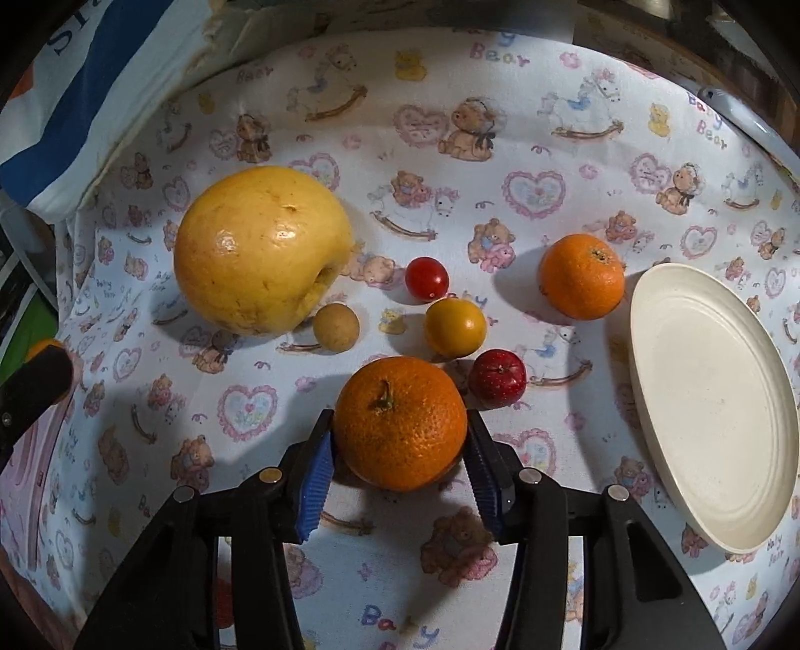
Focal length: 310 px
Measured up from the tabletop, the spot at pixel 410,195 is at 4.3 centimeters.
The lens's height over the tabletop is 12.8 centimeters.
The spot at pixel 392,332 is 0.0 centimeters above the tabletop.
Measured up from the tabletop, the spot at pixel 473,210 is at 3.5 centimeters.
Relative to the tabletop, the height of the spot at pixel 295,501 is 4.9 centimeters.
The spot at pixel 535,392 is 0.0 centimeters above the tabletop.
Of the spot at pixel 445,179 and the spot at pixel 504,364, the spot at pixel 504,364 is lower.
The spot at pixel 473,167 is 6.4 centimeters above the tabletop.
